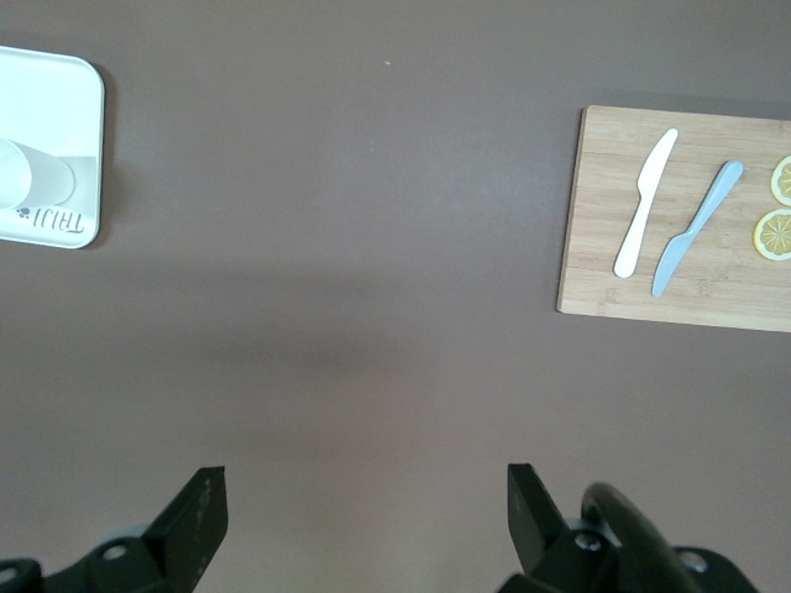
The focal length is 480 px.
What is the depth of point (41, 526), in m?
0.64
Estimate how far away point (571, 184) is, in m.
0.56
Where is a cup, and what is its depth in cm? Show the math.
Pixel: (37, 178)
Edges: (37, 151), (37, 205)
Size in pixels = 205 - 151 = 54 px
Physical size ≈ 6.3 cm
Depth = focal length · physical size / size in pixels = 480 · 6.3 / 54 = 56.0 cm
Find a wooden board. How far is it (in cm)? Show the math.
Pixel: (723, 284)
Edges: (673, 322), (691, 114)
Size in pixels = √((691 - 673)² + (322 - 114)²) = 209 px
Physical size ≈ 23.9 cm
Depth = focal length · physical size / size in pixels = 480 · 23.9 / 209 = 54.9 cm
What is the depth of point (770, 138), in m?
0.54
